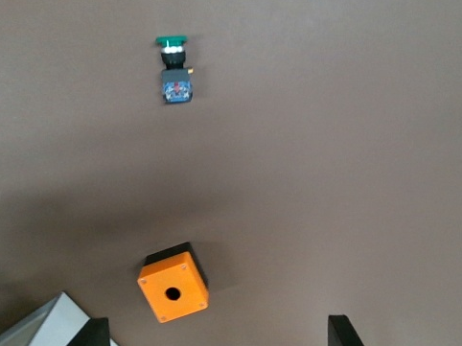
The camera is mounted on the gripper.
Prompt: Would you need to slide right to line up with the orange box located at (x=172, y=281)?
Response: nope

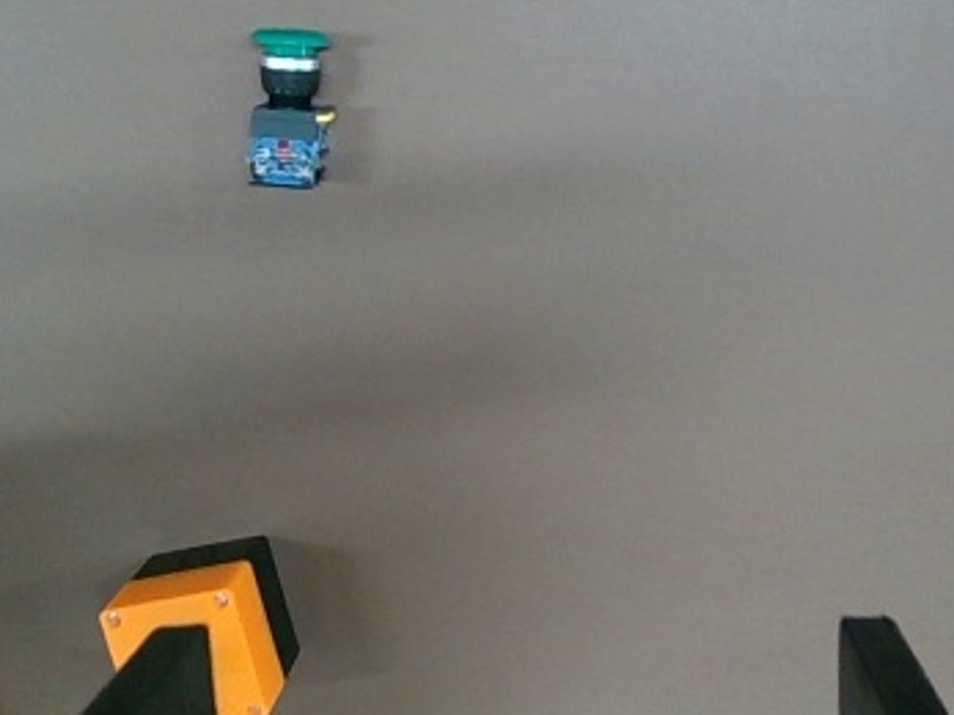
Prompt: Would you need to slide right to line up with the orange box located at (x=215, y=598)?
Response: nope

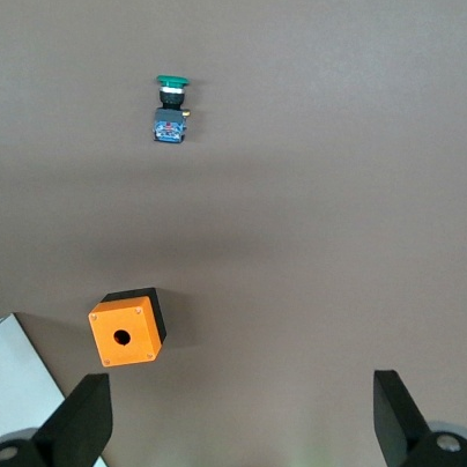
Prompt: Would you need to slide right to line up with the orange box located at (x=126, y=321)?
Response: nope

